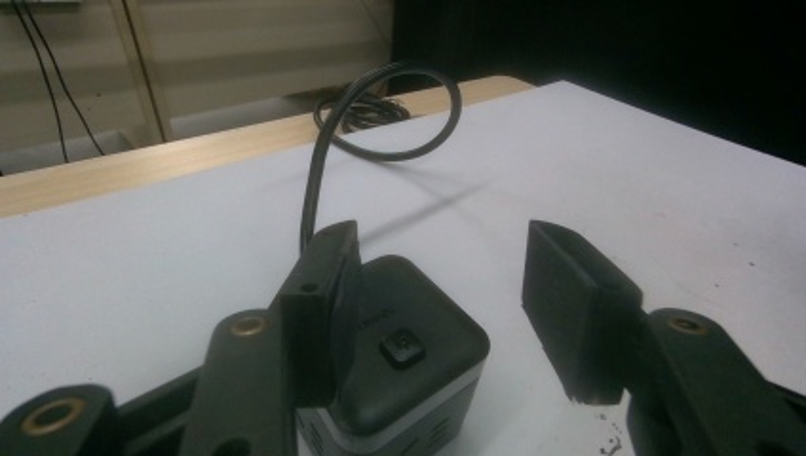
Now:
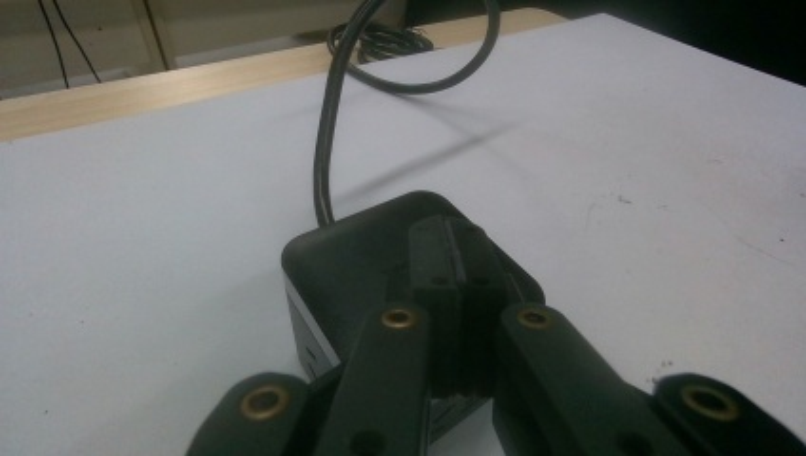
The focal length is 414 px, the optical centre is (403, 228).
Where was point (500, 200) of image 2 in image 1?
[468, 257]
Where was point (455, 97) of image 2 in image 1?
[428, 163]
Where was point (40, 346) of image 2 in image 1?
hidden
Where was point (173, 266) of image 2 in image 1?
[173, 326]
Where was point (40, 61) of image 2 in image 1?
[40, 126]
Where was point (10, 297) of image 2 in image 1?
[24, 358]
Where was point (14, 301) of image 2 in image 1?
[28, 362]
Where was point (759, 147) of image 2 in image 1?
[699, 201]
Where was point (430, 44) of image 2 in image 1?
[407, 113]
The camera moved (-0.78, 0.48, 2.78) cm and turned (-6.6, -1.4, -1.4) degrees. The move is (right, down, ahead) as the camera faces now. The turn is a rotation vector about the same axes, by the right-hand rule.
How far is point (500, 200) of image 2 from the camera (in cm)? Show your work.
Match in image 1: (468, 257)
Lens distortion: small
Without the rotation = (468, 257) rotated by (6.6, 1.4, 1.4) degrees = (478, 211)
Disparity in x = 478 - 500 = -22 px
Pixels from centre = 478 - 403 = 75 px
Depth = (focal length × move right - pixels from centre × move ahead) / disparity = (414 × (-0.78) - 75 × 2.78) / (-22) = (-322.92 - 208.5) / (-22) = -531.42 / (-22) = 24.2 cm
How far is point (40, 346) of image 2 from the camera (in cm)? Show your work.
Match in image 1: hidden, so can't triangulate
Depth ≈ 15.2 cm
